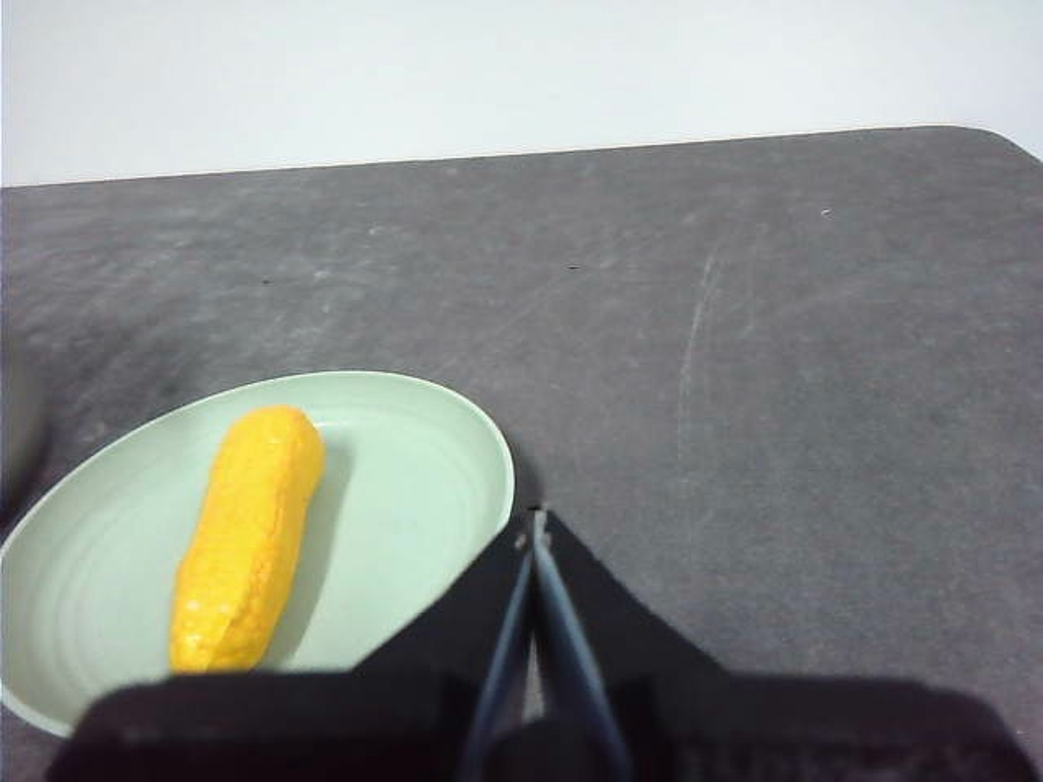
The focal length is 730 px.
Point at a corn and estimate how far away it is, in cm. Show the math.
Pixel: (237, 569)
Opposite edges: (197, 527), (296, 558)
Size in the image = √((296 - 197)² + (558 - 527)²) = 104 px
True size ≈ 3.7 cm
Depth = focal length × true size / size in the image = 730 × 3.7 / 104 = 26.0 cm
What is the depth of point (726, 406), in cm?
36.0
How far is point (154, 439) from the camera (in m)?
0.344
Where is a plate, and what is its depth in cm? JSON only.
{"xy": [414, 492], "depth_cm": 31.9}
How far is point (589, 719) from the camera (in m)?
0.082
